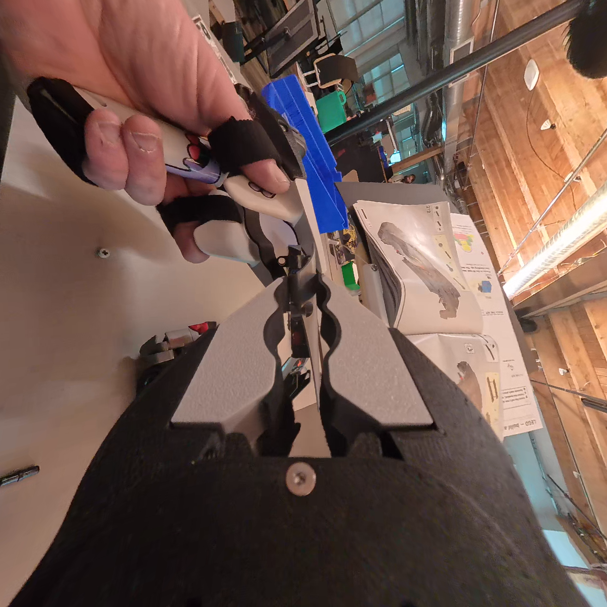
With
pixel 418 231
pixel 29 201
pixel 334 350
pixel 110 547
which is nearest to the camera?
pixel 110 547

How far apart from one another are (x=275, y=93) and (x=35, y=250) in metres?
0.57

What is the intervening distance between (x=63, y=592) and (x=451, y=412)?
8.0cm

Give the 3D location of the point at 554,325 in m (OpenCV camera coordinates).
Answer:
(4.509, 0.388, 4.566)

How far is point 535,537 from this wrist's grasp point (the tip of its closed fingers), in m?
0.13

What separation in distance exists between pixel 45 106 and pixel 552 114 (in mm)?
4776

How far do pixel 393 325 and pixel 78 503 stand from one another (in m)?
0.37

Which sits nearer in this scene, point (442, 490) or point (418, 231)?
point (442, 490)

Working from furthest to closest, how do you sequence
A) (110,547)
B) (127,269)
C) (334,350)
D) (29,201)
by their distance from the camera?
(127,269) → (29,201) → (334,350) → (110,547)

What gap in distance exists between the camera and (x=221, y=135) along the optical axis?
0.15m

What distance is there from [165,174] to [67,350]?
14.5 cm

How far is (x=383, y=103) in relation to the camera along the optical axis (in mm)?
941

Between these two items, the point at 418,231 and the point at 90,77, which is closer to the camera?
the point at 90,77

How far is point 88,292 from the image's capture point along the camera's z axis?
204mm

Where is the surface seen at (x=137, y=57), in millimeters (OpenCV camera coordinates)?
(-82, -122, 126)

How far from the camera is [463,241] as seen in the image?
1.706 ft

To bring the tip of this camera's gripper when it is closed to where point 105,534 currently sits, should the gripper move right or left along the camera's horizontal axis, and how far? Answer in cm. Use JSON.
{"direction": "left", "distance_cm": 3.4}

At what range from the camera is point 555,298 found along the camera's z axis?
4.00 m

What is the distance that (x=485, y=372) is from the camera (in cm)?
39.8

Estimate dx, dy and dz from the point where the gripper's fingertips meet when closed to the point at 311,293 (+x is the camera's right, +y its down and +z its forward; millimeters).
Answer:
(4, 10, -15)

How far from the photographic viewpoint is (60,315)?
0.18 m

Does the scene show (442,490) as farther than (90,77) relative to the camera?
No

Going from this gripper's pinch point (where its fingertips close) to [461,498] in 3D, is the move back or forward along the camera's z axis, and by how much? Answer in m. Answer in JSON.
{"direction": "back", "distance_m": 0.105}

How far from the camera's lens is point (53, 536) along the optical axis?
0.519 feet

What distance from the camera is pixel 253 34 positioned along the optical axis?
3.15 m

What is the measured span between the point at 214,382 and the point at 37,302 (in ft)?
0.62

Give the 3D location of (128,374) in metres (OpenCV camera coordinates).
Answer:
(-0.149, 0.061, 0.217)
